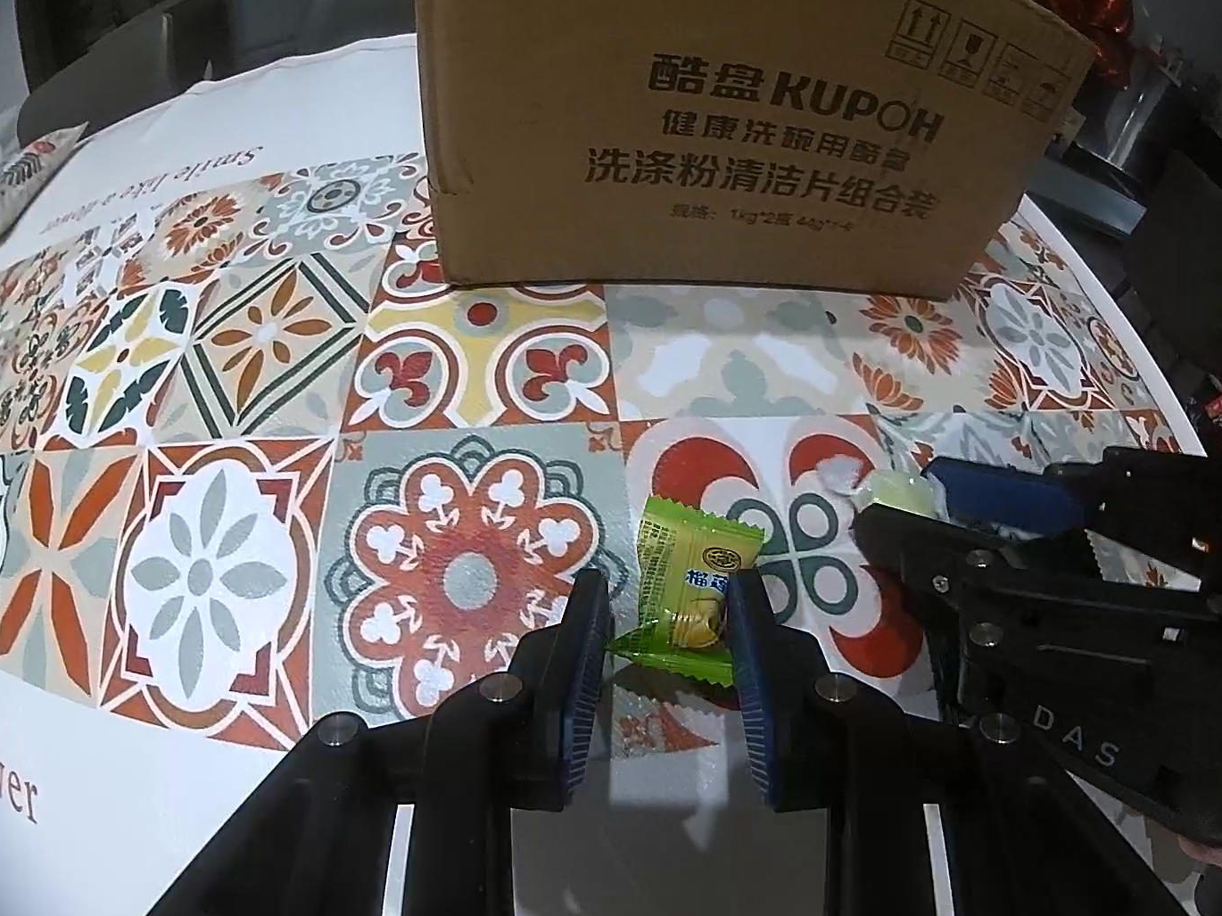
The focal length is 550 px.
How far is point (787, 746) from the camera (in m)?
0.072
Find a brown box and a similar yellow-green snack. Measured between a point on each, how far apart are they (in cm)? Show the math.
Brown box: at (671, 79), depth: about 13.2 cm
Similar yellow-green snack: at (690, 550), depth: about 12.8 cm
Difference across the image: about 13.0 cm
Depth difference = 13.2 - 12.8 = 0.4 cm
Straight-line distance = sqrt(difference across the image^2 + depth difference^2) = sqrt(13.0^2 + 0.4^2) = 13.0 cm
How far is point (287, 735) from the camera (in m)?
0.102
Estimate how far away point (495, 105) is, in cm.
13.0
